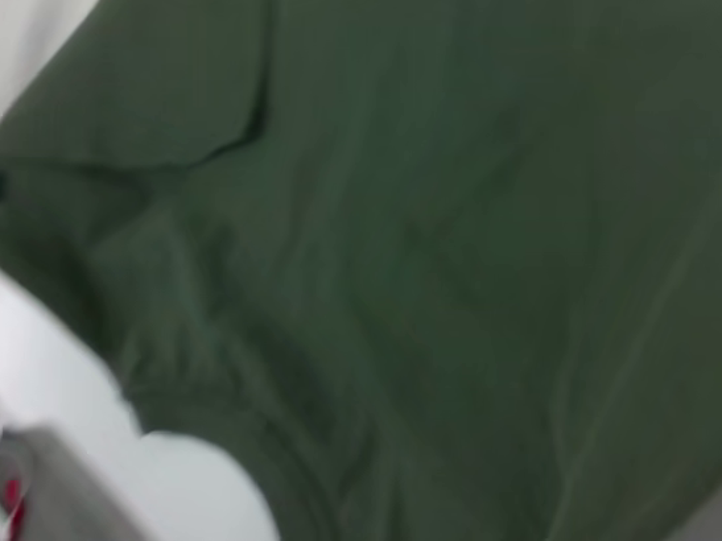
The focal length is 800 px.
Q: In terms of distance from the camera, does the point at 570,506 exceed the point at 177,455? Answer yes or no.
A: no
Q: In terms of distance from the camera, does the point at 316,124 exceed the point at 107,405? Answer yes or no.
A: no
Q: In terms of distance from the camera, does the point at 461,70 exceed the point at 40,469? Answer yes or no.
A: no
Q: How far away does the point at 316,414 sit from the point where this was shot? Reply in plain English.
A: About 32.8 centimeters.
